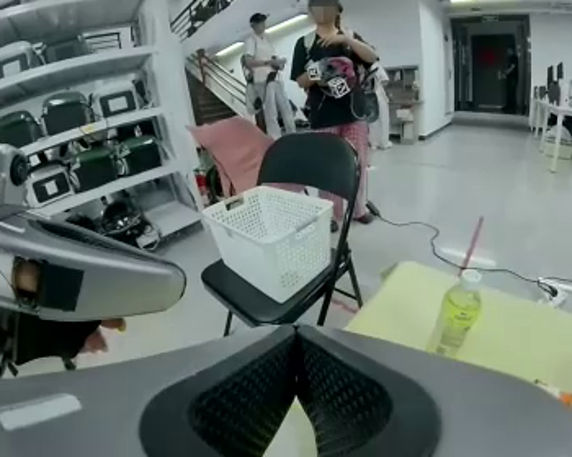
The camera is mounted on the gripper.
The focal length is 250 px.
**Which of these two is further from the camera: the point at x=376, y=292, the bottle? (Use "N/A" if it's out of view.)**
The point at x=376, y=292

